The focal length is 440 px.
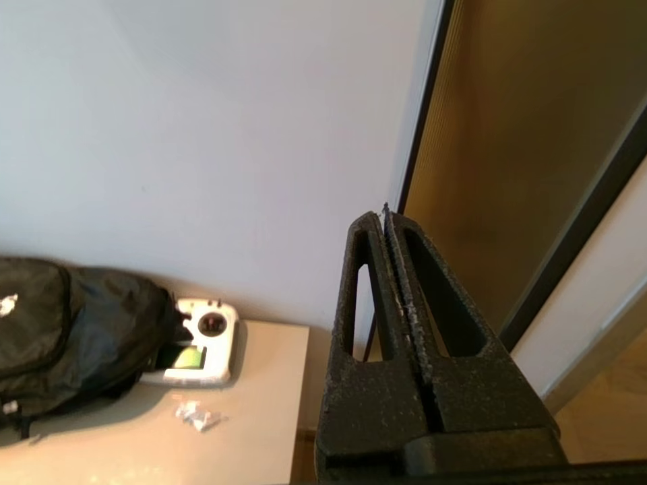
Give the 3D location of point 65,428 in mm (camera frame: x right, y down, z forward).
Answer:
(-432, 312, 725)

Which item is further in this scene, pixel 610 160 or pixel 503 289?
pixel 503 289

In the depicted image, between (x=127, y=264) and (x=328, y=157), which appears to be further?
(x=127, y=264)

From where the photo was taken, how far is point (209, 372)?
76.7 centimetres

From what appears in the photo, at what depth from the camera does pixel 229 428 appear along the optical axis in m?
0.74

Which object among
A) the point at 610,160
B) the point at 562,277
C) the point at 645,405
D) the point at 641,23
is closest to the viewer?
the point at 641,23

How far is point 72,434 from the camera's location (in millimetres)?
720

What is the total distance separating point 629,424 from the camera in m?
1.52

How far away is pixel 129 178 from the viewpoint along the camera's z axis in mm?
663

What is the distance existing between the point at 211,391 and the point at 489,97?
25.56 inches

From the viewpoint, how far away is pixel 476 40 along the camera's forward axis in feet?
1.56

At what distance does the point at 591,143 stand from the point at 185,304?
0.73 metres

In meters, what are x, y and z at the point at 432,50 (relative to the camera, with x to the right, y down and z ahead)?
(0.120, -0.211, 0.474)

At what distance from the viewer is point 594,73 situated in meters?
0.49

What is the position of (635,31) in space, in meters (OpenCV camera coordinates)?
(0.336, -0.227, 0.459)

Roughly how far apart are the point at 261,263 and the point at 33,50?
1.454 feet

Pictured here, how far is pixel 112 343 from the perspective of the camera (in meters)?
0.71

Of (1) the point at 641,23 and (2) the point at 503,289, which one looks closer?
(1) the point at 641,23

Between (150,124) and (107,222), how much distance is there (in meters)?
0.23

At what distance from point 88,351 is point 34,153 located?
0.33 meters

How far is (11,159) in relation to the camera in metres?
0.66

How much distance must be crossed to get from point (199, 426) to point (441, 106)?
62.7 centimetres

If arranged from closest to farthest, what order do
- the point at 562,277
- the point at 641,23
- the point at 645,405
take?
the point at 641,23
the point at 562,277
the point at 645,405
